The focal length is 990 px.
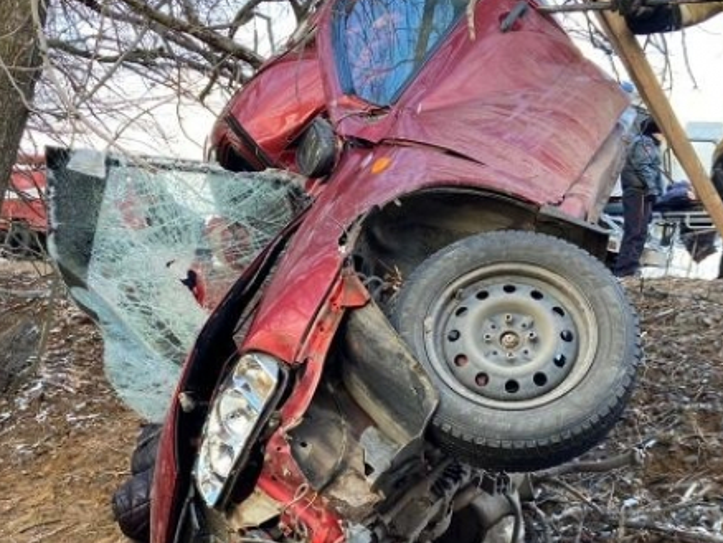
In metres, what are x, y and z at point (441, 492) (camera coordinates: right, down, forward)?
(0.25, 0.70, 3.07)

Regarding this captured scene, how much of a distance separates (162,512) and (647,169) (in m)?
5.61

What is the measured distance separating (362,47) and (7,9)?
125 cm

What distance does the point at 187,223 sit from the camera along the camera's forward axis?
4.57 meters

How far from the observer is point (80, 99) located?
2.86m

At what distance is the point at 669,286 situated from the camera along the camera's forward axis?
312 inches

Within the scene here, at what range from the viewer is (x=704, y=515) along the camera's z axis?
163 inches

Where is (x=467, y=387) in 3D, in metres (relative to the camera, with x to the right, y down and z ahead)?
(0.30, 0.33, 2.79)

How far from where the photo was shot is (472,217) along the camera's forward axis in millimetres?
3202

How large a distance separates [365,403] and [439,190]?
70cm

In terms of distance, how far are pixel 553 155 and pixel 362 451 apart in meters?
1.18

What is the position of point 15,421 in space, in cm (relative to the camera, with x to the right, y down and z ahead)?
(-276, 120, 771)

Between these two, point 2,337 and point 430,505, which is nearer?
point 430,505

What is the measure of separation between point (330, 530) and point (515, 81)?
1748 mm

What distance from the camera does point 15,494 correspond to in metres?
6.50

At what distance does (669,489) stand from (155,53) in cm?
331

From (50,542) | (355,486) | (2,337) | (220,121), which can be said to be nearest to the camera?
(355,486)

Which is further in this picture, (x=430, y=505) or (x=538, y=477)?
(x=538, y=477)

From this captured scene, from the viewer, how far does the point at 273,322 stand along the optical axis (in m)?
2.79

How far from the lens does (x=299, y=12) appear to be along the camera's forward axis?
6.37 m

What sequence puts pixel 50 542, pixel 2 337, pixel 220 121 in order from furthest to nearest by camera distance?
pixel 2 337 → pixel 50 542 → pixel 220 121

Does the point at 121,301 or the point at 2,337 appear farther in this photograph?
the point at 2,337

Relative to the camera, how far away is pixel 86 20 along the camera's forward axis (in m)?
5.68
